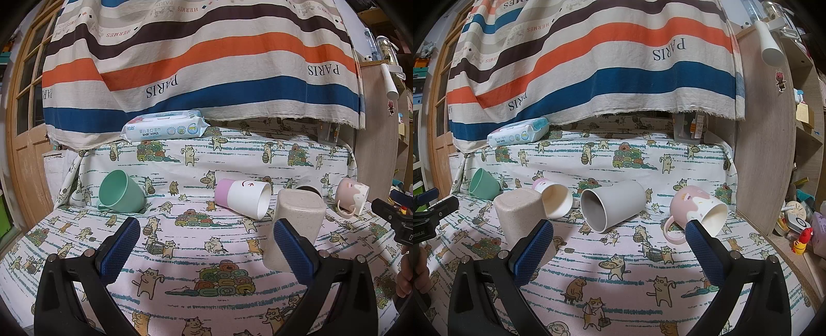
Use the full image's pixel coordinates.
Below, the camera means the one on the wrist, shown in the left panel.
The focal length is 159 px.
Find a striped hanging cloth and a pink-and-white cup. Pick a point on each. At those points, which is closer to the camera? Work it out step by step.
Striped hanging cloth: at (201, 59), depth ≈ 35.8 cm
Pink-and-white cup: at (244, 197), depth ≈ 29.8 cm
Compare the depths: 29.8 < 35.8
Closer: pink-and-white cup
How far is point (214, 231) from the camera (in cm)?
28.0
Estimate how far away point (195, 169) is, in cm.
38.9
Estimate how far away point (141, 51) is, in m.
0.312
